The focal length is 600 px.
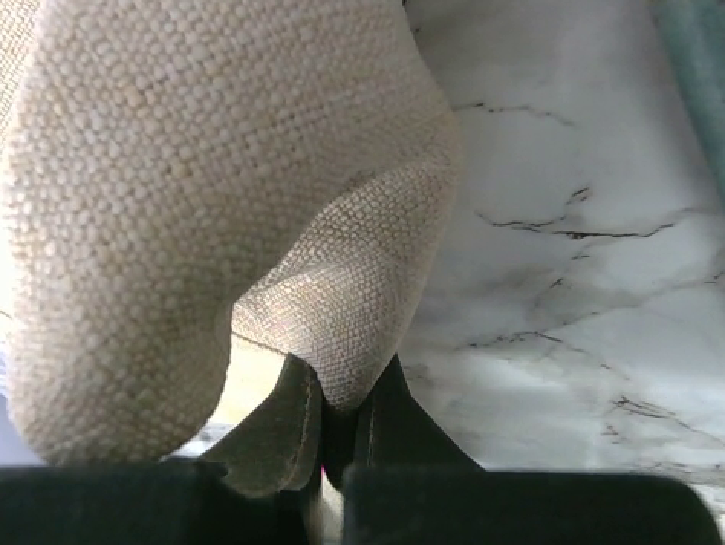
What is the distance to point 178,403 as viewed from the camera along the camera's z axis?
71mm

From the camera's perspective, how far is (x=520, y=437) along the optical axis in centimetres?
19.1

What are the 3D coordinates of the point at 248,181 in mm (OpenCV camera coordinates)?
(-12, -10, 65)

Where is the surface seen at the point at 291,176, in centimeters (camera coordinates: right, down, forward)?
(-0.8, -1.1, 6.8)

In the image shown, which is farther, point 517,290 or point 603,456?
point 603,456

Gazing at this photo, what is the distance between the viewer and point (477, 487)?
0.108ft

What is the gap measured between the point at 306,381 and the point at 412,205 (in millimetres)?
44

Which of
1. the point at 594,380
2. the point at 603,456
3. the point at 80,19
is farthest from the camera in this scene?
the point at 603,456

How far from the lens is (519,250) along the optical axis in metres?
0.109

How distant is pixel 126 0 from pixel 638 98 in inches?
2.36

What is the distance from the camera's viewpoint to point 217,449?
0.085 metres

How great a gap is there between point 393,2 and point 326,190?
23 millimetres

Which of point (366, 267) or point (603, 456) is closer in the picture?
point (366, 267)

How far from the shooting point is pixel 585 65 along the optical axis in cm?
7.3

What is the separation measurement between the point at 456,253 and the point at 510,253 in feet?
0.036

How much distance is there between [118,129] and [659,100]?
0.063 meters

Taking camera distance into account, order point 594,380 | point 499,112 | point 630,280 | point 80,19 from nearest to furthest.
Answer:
point 80,19 → point 499,112 → point 630,280 → point 594,380

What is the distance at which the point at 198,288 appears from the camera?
66 millimetres

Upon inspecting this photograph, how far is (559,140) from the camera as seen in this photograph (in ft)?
0.276

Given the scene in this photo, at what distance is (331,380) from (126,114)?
2.44 inches

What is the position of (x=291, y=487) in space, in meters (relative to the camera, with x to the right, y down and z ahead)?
(-0.008, 0.024, 0.067)

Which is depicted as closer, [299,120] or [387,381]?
[299,120]

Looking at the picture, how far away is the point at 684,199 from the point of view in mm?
85
